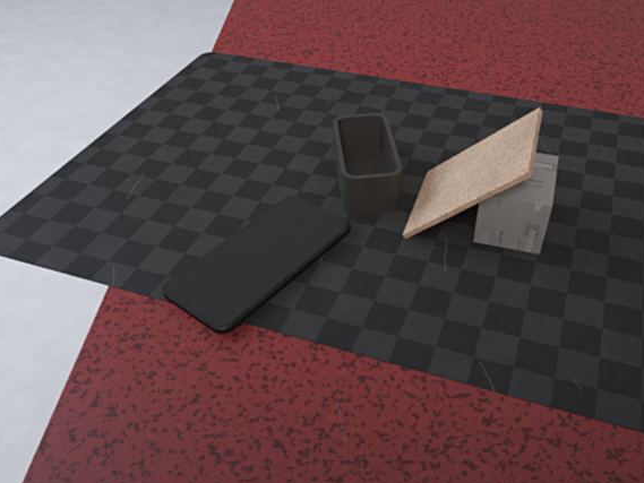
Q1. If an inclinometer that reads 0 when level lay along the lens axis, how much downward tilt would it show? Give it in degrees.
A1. 42

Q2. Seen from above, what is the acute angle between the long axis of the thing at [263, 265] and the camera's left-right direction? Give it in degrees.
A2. 49

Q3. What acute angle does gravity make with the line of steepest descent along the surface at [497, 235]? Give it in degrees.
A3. 0

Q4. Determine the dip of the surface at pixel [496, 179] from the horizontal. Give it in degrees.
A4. 42

